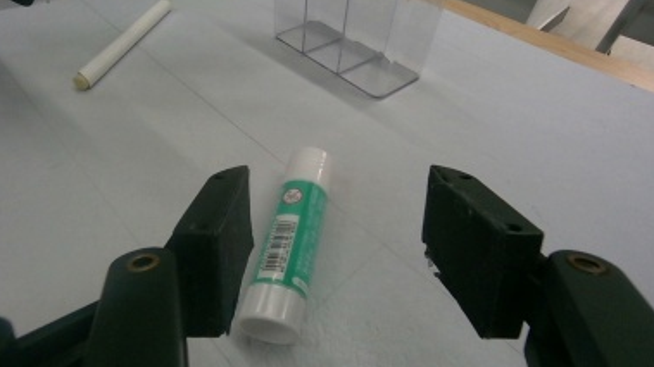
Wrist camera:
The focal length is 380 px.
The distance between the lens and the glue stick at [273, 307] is 14.0 cm.
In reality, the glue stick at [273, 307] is 2.3 cm wide.
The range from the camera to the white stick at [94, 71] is 26.8 cm.
